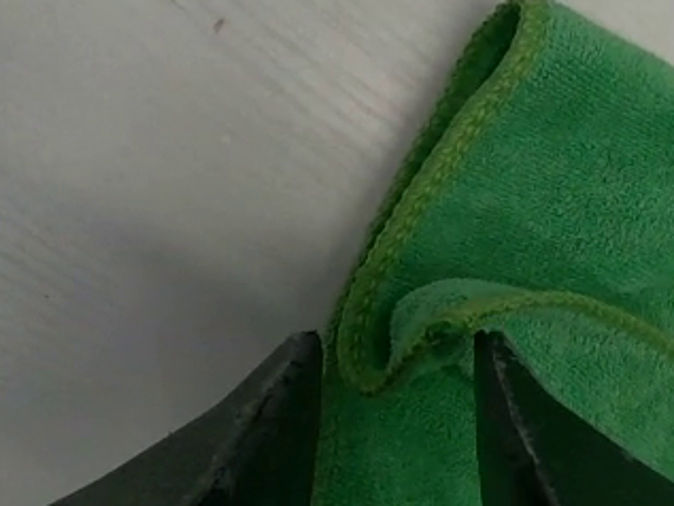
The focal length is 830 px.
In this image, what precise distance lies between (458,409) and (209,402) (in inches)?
2.05

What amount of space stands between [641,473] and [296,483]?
52 mm

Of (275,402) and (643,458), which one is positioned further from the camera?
(643,458)

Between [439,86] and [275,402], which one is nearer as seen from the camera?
[275,402]

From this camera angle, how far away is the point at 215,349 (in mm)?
172

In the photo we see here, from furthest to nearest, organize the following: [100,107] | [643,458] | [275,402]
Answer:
[643,458]
[100,107]
[275,402]

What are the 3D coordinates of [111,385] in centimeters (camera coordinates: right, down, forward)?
(-4.3, 2.5, 16.9)

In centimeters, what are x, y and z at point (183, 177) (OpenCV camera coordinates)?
(-2.9, -1.5, 16.4)

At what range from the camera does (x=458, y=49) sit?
171 millimetres

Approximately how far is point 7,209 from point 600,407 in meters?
0.13

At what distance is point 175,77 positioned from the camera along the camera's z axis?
6.33 inches

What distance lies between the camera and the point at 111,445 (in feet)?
0.56

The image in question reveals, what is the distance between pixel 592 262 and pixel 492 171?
1.22 inches

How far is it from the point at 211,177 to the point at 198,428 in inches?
2.83

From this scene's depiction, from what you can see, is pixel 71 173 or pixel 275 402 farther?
pixel 71 173

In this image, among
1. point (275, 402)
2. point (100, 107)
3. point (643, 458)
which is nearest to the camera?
point (275, 402)

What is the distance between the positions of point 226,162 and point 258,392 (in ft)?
0.21

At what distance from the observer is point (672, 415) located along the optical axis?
18.8cm

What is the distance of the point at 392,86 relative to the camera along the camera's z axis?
0.557ft

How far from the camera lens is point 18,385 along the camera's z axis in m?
0.17

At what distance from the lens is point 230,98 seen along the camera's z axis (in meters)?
0.16

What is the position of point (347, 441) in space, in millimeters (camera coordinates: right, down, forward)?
(3, 39, 176)

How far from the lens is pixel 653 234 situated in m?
0.18
